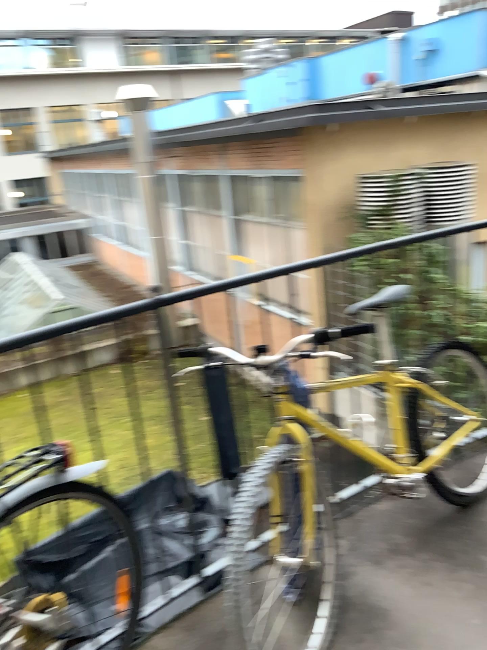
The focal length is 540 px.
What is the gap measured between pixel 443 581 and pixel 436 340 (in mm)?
870

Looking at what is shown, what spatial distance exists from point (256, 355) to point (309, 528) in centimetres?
61

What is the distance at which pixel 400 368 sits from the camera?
202 centimetres

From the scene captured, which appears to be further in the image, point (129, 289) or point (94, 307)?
point (129, 289)

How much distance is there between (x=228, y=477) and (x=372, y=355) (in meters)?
0.76

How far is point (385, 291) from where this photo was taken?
2.00 metres

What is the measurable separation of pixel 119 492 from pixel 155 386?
1.03ft

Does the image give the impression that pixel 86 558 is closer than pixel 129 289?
Yes

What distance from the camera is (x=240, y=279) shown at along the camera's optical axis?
1719mm

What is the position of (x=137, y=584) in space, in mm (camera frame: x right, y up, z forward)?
(-307, -775, 1576)

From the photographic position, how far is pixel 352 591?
174 cm

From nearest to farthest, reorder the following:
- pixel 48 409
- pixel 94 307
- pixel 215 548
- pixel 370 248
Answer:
1. pixel 215 548
2. pixel 48 409
3. pixel 94 307
4. pixel 370 248

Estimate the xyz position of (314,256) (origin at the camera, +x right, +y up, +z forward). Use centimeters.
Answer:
(28, 23, 207)

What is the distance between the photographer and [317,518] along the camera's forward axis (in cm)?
205

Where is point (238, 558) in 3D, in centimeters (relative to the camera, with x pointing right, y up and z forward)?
(-1, -60, 136)

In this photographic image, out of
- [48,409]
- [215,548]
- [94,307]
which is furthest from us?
[94,307]

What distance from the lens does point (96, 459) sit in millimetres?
1466

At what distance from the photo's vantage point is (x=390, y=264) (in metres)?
2.07

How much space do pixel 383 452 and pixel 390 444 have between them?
0.22 ft

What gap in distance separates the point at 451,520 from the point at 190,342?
1.21m

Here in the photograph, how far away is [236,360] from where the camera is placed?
60.9 inches

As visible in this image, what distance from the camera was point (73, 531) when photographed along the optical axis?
1.44 metres
